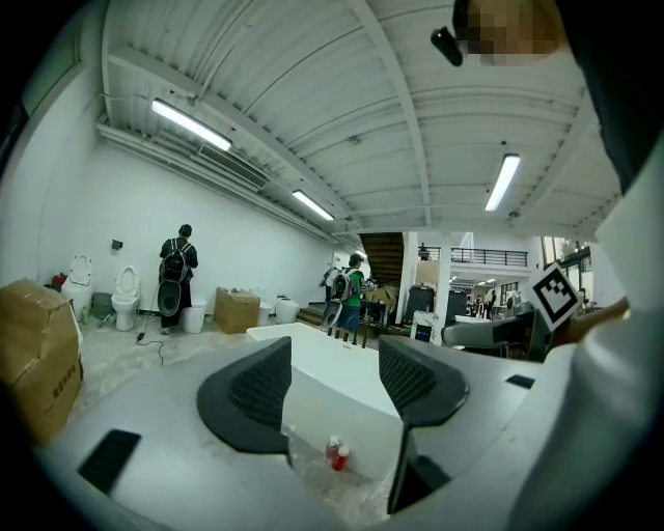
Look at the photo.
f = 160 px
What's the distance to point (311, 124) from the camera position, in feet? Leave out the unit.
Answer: 4.8
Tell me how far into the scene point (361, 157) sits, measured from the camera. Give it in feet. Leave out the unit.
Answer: 6.3
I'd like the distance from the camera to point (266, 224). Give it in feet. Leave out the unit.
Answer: 11.5
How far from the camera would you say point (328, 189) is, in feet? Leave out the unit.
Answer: 9.0
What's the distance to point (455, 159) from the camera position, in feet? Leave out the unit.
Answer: 4.9
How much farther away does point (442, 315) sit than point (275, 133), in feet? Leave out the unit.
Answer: 3.6
